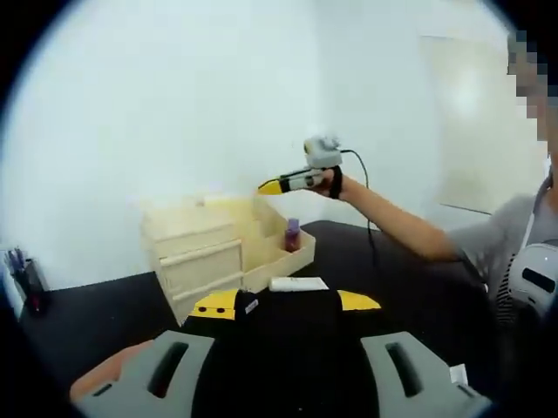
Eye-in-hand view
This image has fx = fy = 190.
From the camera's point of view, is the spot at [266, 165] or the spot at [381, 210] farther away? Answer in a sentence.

The spot at [266, 165] is deeper.

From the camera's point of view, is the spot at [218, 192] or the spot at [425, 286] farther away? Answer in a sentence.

The spot at [218, 192] is deeper.

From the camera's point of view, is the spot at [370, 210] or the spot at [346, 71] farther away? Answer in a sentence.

The spot at [346, 71] is deeper.

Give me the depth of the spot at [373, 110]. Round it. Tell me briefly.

Estimated at 63 centimeters.

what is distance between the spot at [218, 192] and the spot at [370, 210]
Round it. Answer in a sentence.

That's roughly 37 centimeters.

